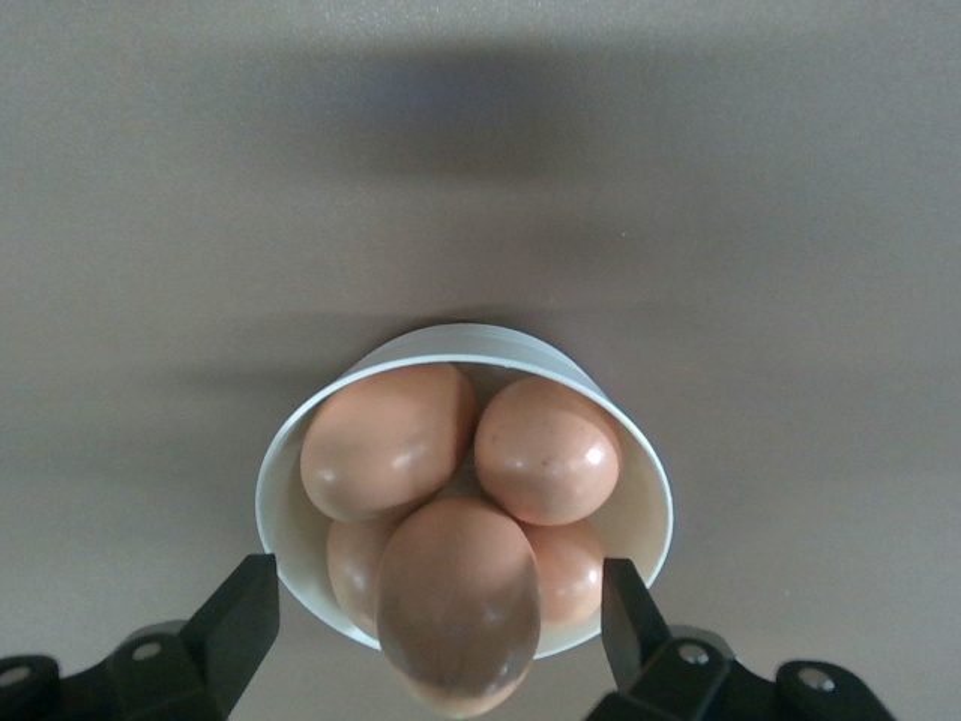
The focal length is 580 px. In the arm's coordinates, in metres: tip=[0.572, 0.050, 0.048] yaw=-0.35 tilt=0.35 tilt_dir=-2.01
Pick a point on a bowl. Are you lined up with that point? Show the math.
Bowl: pixel (647, 496)
Spot straight below the gripper: (445, 574)
Offset right in the picture ≈ 0.058 m
Offset up in the picture ≈ 0.016 m
Picture right, in the arm's axes = (cos(yaw), sin(yaw)) = (cos(-0.35), sin(-0.35)) = (0.939, -0.343)
Picture up, in the arm's axes = (-sin(yaw), cos(yaw)) = (0.343, 0.939)
Move = offset right × picture right + offset up × picture up = 0.058 × (0.939, -0.343) + 0.016 × (0.343, 0.939) = (0.060, -0.005) m
New position = tip + move = (0.572, 0.050) + (0.060, -0.005) = (0.632, 0.045) m
Distance to move = √(0.060² + (-0.005)²) = 0.060 m
Lined up (within 0.02 m)? 0.060 ≥ 0.02, so no
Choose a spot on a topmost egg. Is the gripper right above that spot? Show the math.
Topmost egg: pixel (455, 601)
Spot straight below the gripper: (445, 574)
Offset right in the picture ≈ 0.004 m
Offset up in the picture ≈ 0.012 m, after correcting for the viewing angle (in raw pixels, the point is below the landing spot)
Picture right, in the arm's axes = (cos(yaw), sin(yaw)) = (cos(-0.35), sin(-0.35)) = (0.939, -0.343)
Picture up, in the arm's axes = (-sin(yaw), cos(yaw)) = (0.343, 0.939)
Move = offset right × picture right + offset up × picture up = 0.004 × (0.939, -0.343) + 0.012 × (0.343, 0.939) = (0.008, 0.010) m
New position = tip + move = (0.572, 0.050) + (0.008, 0.010) = (0.580, 0.060) m
Distance to move = √(0.008² + 0.010²) = 0.013 m
Lined up (within 0.02 m)? 0.013 < 0.02, so yes
